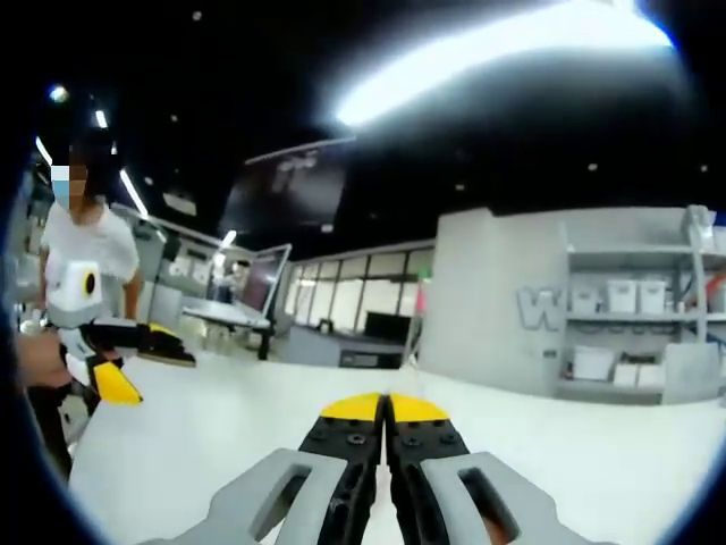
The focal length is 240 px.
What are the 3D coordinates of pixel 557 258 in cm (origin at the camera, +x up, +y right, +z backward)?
(28.1, 201.5, -216.2)

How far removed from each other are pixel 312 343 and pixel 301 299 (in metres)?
3.34

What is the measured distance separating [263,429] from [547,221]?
10.243ft

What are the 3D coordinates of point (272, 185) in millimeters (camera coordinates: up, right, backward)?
(352, -382, -760)

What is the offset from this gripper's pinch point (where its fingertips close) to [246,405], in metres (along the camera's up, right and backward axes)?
(-0.165, -0.249, -0.218)

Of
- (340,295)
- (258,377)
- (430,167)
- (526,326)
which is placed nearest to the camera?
(258,377)

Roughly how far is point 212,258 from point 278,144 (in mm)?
3504

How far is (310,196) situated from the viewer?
695mm

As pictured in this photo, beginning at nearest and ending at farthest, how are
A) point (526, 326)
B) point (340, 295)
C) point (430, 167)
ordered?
point (526, 326), point (430, 167), point (340, 295)

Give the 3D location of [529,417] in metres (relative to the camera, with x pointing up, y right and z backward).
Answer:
(-0.383, 0.431, -0.512)

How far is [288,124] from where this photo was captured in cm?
207.4

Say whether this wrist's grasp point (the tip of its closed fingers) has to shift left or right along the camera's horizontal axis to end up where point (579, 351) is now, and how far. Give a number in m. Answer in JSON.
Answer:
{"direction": "right", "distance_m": 1.739}

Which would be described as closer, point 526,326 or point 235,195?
point 235,195

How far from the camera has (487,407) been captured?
633 mm

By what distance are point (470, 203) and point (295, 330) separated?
109.56 inches

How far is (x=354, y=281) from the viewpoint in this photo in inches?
198.16

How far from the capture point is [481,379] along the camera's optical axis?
2357 mm

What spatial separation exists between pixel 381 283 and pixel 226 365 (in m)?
4.08

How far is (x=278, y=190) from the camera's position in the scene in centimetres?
74.6

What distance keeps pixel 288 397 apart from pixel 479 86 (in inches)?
95.60

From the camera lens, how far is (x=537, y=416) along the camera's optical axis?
517 millimetres

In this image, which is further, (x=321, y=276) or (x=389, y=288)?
(x=321, y=276)

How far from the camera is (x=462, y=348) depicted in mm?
2579

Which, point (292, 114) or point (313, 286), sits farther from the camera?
point (313, 286)

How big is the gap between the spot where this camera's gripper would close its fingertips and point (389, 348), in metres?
2.74

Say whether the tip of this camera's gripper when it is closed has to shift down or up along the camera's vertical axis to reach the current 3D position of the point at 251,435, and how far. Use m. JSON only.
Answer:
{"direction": "down", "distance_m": 0.160}

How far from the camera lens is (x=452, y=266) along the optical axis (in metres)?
2.92
